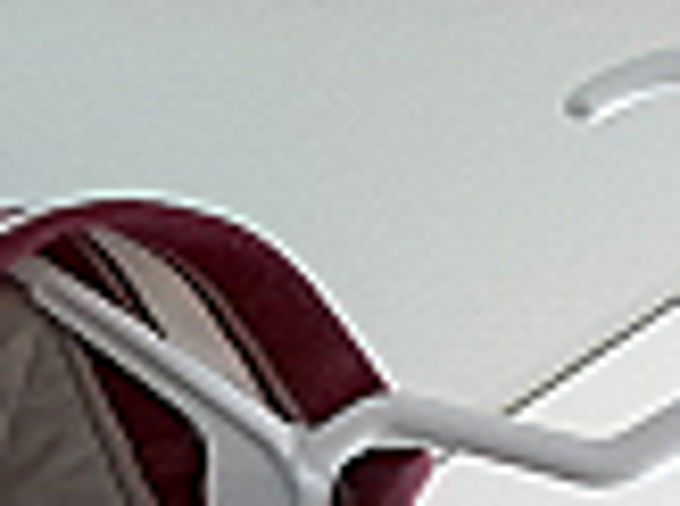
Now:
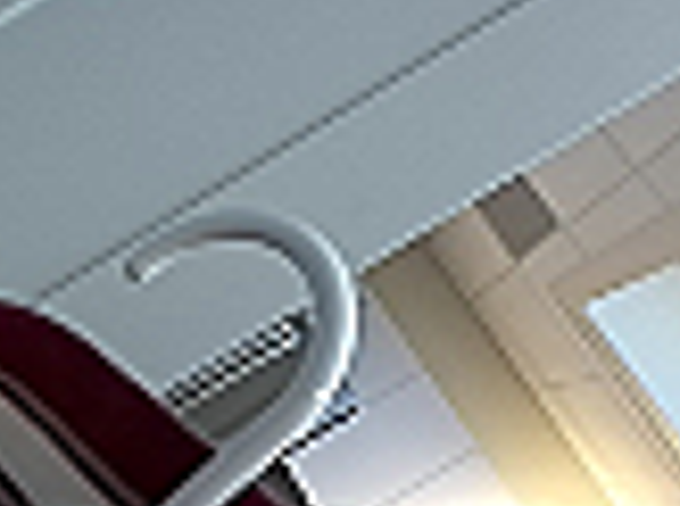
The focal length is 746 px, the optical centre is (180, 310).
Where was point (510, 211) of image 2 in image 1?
hidden
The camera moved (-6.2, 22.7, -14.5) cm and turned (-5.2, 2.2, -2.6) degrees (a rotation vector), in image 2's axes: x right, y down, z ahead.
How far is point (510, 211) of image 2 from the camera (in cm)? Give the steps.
Same point in image 1: hidden, so can't triangulate
Depth ~ 313.0 cm
